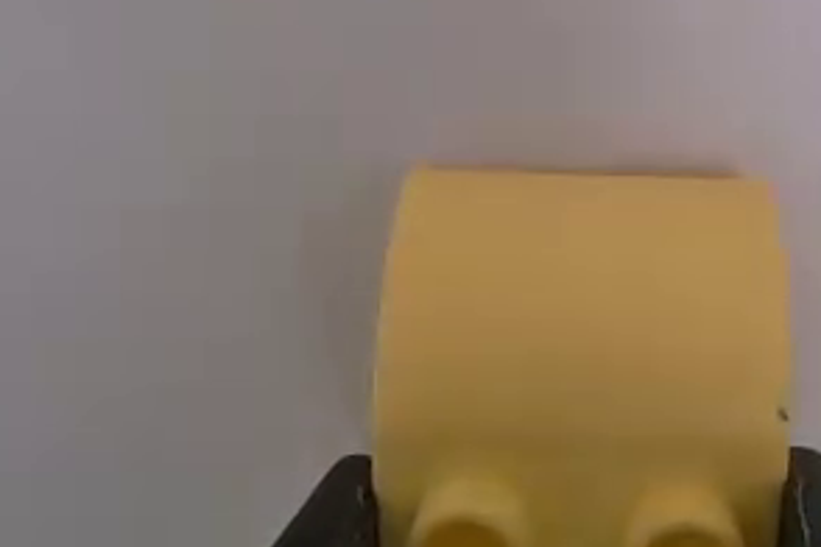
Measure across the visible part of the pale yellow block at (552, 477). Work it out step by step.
Real size ≈ 3.1 cm
Opposite edges: (375, 477), (783, 477)
Apparent size = 783 - 375 = 408 px
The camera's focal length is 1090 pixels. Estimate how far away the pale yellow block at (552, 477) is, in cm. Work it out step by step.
Distance from the camera = focal length · real size / apparent size = 1090 · 3.1 / 408 = 8.3 cm
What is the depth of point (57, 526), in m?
0.107
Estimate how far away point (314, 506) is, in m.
0.081
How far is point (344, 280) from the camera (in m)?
0.103
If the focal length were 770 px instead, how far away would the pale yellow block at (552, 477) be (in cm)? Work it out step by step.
Distance from the camera = focal length · real size / apparent size = 770 · 3.1 / 408 = 5.9 cm
